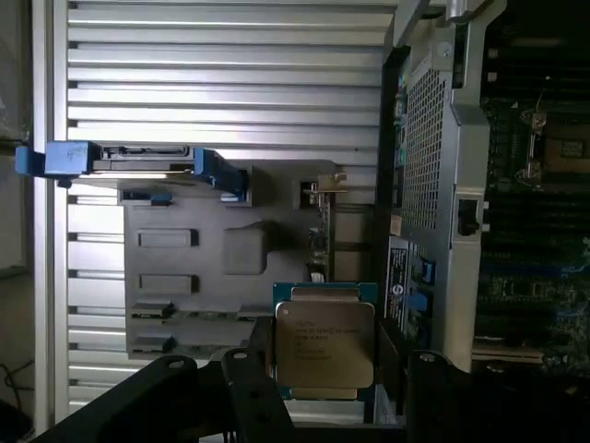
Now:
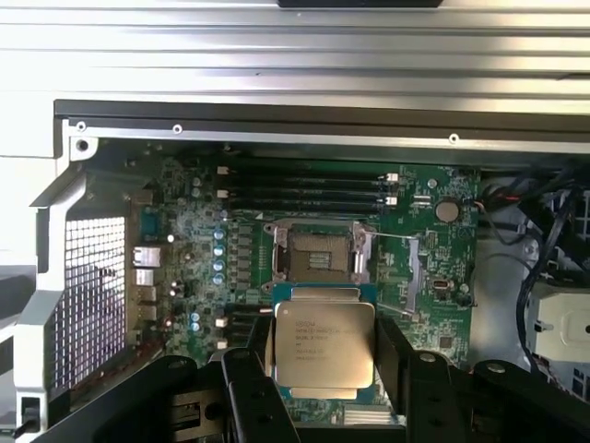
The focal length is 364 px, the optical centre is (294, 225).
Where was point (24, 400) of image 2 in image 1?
[462, 204]
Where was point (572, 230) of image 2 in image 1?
out of view
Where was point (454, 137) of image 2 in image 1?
out of view
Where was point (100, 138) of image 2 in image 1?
out of view
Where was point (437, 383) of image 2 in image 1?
on the gripper
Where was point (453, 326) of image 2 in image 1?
out of view
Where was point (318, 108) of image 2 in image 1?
out of view
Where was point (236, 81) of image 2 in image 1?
out of view
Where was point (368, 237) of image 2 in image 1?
out of view
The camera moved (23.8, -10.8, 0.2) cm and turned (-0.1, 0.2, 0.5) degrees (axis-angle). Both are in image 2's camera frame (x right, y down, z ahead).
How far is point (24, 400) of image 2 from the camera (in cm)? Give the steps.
Same point in image 1: (462, 204)
Lens distortion: small
With the camera's turn undone = (462, 204) rotated by (0.1, -0.2, -0.5) degrees = (460, 202)
Disparity in x = 460 - 24 = 436 px
Pixels from centre = 460 - 294 = 166 px
Depth = (focal length * move right - pixels from centre * move ahead) / disparity = (364 * 23.8 - 166 * 0.2) / 436 = (8663.2 - 33.2) / 436 = 8630 / 436 = 19.8 cm
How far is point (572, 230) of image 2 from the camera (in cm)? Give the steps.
Same point in image 1: out of view, so can't triangulate
Depth ≈ 29.8 cm
